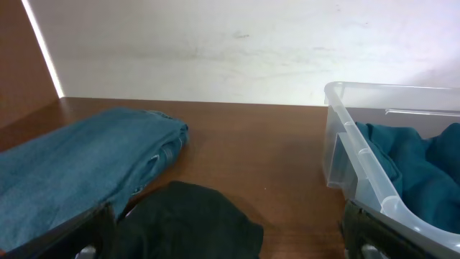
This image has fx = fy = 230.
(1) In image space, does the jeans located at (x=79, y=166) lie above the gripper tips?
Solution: Yes.
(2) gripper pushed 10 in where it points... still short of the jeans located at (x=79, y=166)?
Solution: No.
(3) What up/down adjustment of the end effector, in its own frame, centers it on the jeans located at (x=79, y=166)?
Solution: Down by 4.1 in.
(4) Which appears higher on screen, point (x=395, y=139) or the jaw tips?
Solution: Point (x=395, y=139).
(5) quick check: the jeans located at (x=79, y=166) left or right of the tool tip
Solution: Left.
